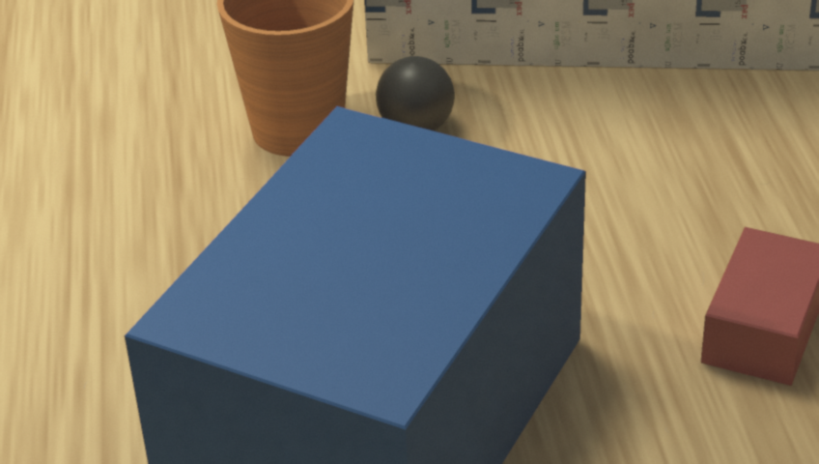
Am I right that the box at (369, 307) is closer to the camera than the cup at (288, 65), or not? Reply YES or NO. YES.
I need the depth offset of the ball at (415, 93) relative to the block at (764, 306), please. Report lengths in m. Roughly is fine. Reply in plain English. Around 0.13 m deeper.
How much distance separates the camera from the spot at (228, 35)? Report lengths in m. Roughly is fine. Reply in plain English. I'd say 0.83 m.
